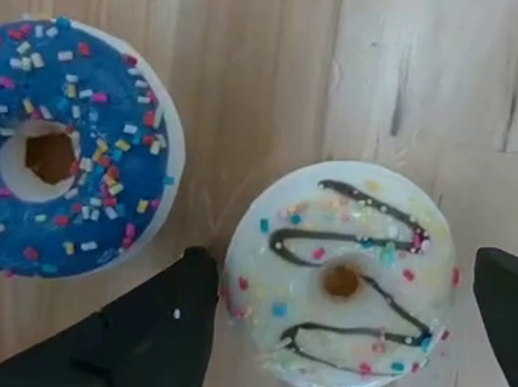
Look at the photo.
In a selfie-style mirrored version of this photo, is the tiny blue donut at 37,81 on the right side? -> Yes.
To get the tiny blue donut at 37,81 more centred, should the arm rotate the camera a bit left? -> Yes.
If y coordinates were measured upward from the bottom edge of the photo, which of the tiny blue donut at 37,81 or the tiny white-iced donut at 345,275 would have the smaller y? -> The tiny white-iced donut.
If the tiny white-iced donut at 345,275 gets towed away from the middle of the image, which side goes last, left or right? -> Left.
